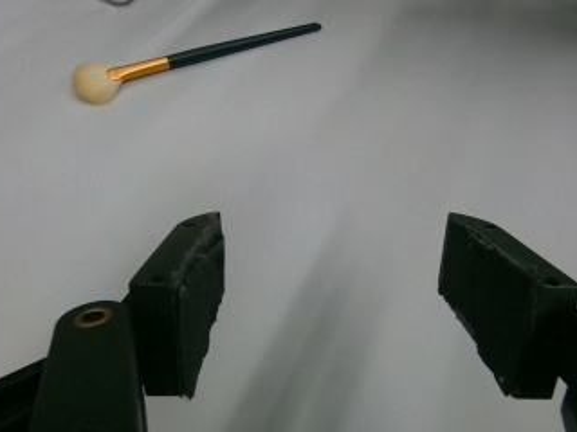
Query: what depth is the spot at (538, 108) at
Give it in inches.
Result: 9.7
Query: Which one's nearer, the spot at (141, 81) or the spot at (545, 26)?
Result: spot at (141, 81)
Query: Camera-to-brush @ (188, 56) range? Give it in inches.
Result: 9.5
Query: Does the spot at (289, 333) lie beyond 10 inches of the camera? Reply YES or NO.
Result: NO
Query: I want to know how far the spot at (114, 357) is from the camera. Give it in inches.
Result: 2.3
Query: How much deeper does the spot at (370, 294) sit in the image than the spot at (482, 308)? Give it in inches.
Result: 3.6
Query: Measure the spot at (370, 294) to the spot at (545, 26), straight line. Give it in inches.
Result: 10.7
